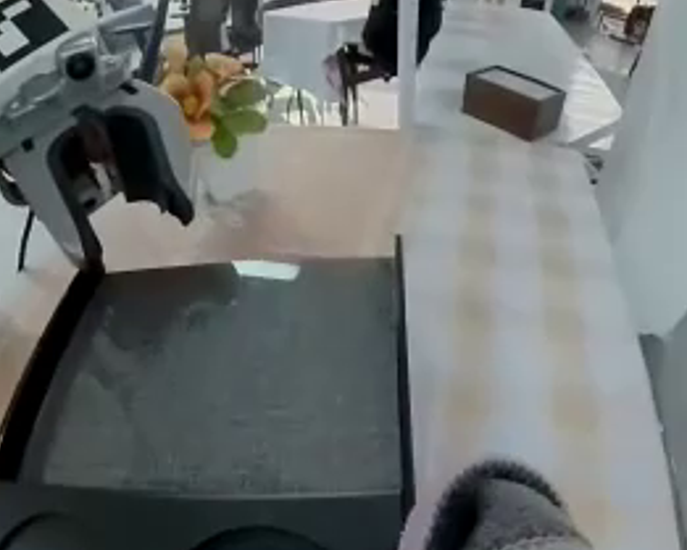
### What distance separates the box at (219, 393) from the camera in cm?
Approx. 18.5 centimeters

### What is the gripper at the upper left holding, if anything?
The gripper doesn't appear to be holding anything.

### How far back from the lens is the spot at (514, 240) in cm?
Approx. 34.2 centimeters

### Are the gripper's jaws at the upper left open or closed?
Open

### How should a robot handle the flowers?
Hold them gently by the stem or base so the petals and leaves aren't crushed.

